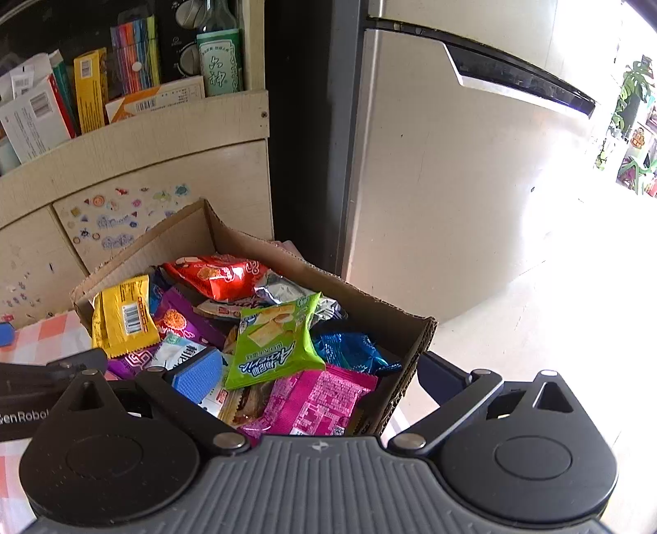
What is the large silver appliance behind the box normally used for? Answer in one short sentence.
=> It is used to keep food and drinks cold.
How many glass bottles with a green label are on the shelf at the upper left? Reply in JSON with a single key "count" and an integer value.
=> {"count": 1}
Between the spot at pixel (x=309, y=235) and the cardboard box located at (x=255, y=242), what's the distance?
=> 19.7 cm
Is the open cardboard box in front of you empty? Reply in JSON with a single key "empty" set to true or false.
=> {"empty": false}
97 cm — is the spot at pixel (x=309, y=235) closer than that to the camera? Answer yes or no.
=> yes
